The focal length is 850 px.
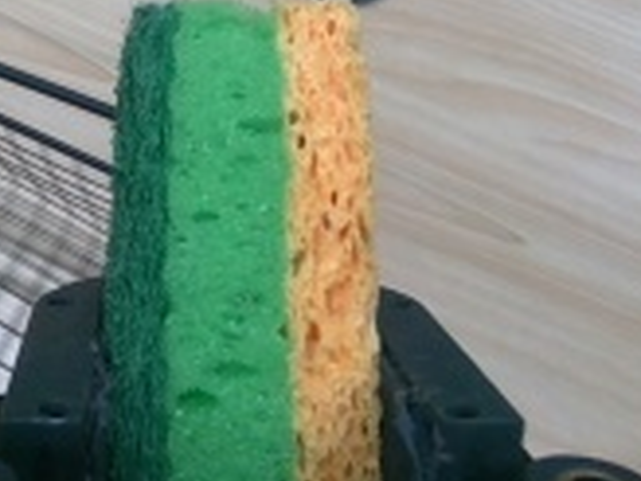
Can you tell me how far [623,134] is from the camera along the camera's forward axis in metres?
0.385

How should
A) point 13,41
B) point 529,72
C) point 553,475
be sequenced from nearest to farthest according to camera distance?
1. point 553,475
2. point 13,41
3. point 529,72

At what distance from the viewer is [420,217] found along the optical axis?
353 mm

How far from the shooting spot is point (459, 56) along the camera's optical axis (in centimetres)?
38.8

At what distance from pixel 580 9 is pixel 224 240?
363 millimetres

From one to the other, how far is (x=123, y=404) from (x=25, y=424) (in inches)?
0.43

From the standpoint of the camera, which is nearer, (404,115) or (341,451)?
(341,451)

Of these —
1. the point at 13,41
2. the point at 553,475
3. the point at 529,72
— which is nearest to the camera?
the point at 553,475

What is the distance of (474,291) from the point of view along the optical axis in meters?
0.344

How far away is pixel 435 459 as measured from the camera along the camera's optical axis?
0.075 m

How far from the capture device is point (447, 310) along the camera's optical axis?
1.109 ft

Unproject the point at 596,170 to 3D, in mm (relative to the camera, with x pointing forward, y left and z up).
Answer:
(376, -108, 28)

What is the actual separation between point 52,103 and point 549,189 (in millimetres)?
205

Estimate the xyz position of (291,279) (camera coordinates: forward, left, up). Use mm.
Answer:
(81, 3, -4)

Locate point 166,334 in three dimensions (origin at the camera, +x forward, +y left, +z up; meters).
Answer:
(0.078, 0.014, -0.009)

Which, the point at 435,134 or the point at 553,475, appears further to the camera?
the point at 435,134

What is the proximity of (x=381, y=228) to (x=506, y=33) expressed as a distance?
11.3 cm

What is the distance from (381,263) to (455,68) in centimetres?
9.9

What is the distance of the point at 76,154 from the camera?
28.2 centimetres

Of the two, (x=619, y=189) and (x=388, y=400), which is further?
(x=619, y=189)

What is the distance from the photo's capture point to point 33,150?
0.330 metres

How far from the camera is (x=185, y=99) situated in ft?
0.275

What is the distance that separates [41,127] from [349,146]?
0.281 meters
